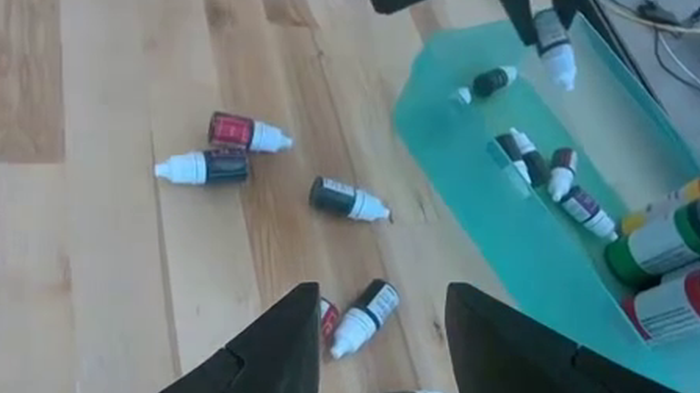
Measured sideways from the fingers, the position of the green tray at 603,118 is 21.3cm right.
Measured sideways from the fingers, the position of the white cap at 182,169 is 9.2cm left.
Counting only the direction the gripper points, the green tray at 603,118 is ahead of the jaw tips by 32.9cm.
